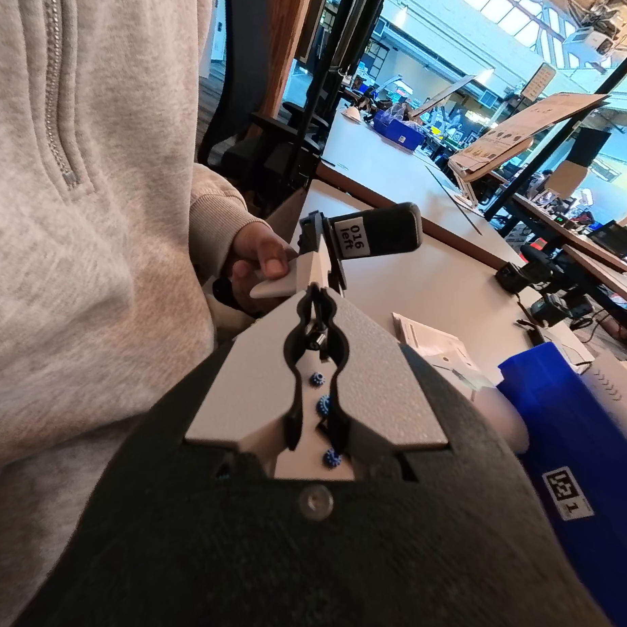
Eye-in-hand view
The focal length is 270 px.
Give the depth of pixel (490,455) relative to the camera.
Options: 6.1cm | 13.3cm
Answer: 6.1cm
Give the depth of pixel (118,567) relative to the camera.
Options: 15.3cm | 8.1cm | 2.3cm | 4.3cm
Answer: 4.3cm
Give the depth of pixel (414,4) relative to the camera.
Options: 430.1cm | 205.3cm | 901.3cm | 1888.7cm
Answer: 430.1cm
